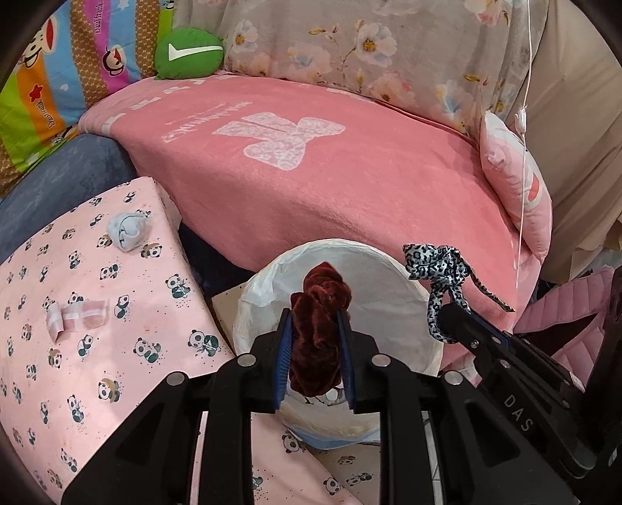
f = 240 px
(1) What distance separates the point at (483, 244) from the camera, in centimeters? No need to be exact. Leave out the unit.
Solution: 36
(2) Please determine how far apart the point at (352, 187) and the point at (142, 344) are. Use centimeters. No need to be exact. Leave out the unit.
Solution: 37
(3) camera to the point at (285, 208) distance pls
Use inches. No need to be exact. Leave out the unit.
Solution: 14
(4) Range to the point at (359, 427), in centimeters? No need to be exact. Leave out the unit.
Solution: 18
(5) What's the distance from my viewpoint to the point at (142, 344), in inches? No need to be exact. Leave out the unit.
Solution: 8
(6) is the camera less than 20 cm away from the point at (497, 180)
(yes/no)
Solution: No.
